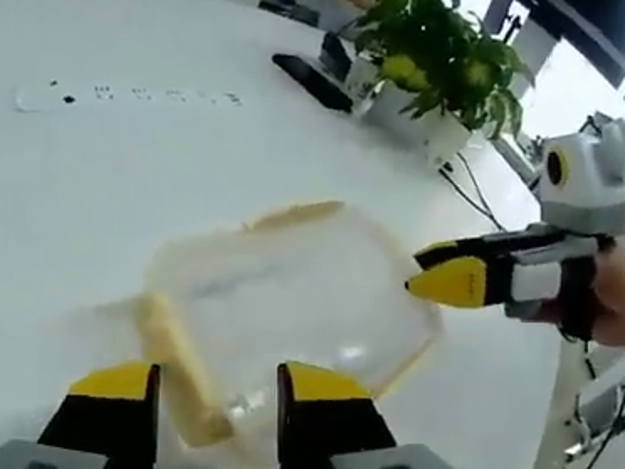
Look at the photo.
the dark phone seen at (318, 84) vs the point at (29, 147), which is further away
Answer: The dark phone seen at (318, 84)
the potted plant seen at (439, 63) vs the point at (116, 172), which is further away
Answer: The potted plant seen at (439, 63)
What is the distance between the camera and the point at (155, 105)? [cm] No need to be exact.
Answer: 32 centimetres
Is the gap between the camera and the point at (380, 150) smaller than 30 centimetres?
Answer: No
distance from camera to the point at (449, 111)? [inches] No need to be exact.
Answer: 23 inches
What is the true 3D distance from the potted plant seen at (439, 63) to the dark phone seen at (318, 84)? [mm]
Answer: 224 millimetres
